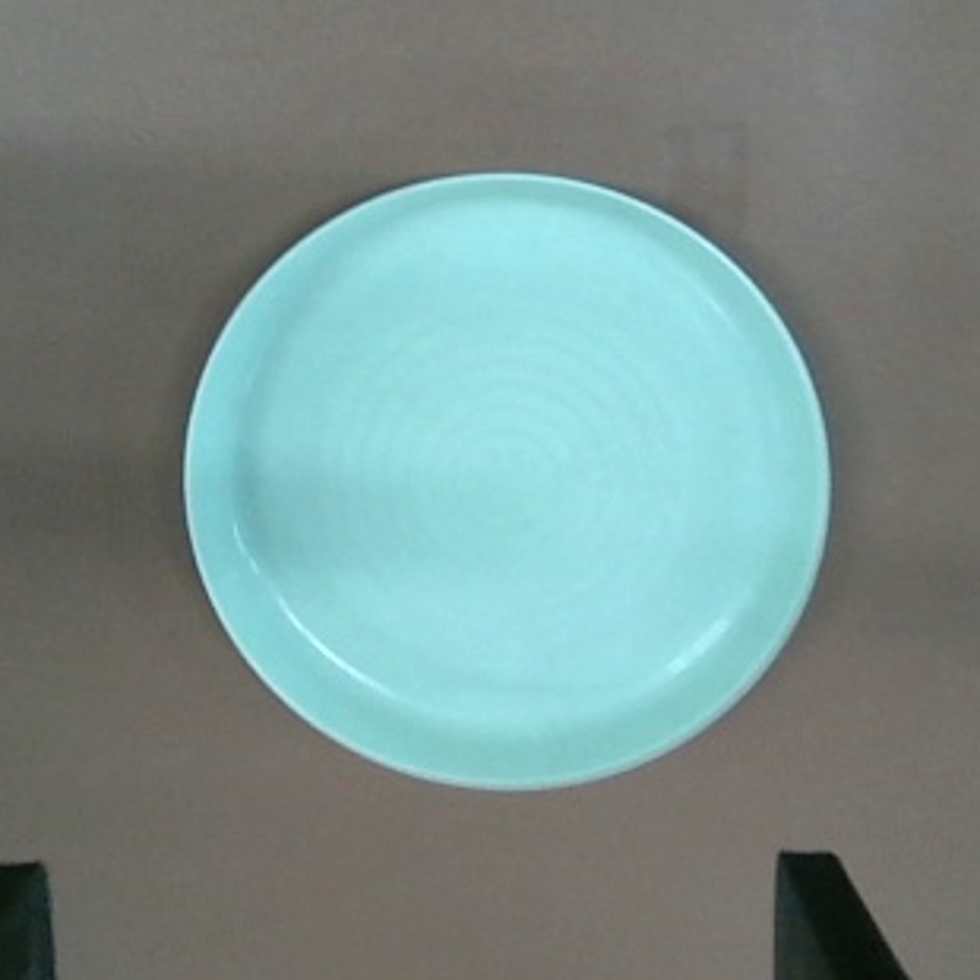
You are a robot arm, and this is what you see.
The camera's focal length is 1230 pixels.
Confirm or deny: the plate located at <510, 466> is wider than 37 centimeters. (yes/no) No.
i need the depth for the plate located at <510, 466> 37 centimeters.
